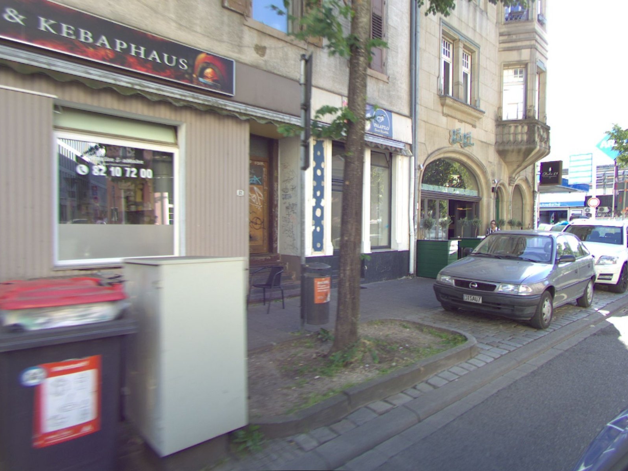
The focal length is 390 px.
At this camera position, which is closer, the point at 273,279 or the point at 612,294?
the point at 273,279

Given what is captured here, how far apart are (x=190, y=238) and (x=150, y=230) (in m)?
0.65

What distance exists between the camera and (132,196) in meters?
7.94

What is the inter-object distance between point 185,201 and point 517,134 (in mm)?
12813

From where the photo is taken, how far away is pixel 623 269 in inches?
354

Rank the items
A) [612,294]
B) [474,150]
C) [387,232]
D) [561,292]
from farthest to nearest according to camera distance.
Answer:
[474,150]
[387,232]
[612,294]
[561,292]

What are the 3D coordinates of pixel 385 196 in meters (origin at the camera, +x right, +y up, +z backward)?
(1.97, 1.05, -10.80)

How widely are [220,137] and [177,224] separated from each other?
1.65m

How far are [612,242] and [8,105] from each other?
12.3 m

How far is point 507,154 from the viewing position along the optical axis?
1486 centimetres

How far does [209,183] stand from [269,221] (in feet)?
7.99

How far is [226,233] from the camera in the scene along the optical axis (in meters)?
6.95

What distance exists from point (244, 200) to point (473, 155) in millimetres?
9333

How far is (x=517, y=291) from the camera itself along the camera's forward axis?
18.2ft

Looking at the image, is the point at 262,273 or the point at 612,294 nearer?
the point at 262,273

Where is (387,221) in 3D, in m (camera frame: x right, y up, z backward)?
(2.03, 0.38, -10.77)

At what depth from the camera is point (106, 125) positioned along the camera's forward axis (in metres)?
5.95

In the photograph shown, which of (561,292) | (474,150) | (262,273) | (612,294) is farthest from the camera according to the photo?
(474,150)

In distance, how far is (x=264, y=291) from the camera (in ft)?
24.0

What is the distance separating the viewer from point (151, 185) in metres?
7.04

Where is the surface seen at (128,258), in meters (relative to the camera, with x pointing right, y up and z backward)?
(-2.94, -0.35, -6.12)

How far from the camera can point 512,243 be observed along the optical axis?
7961mm

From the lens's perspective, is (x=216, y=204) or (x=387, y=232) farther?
(x=387, y=232)
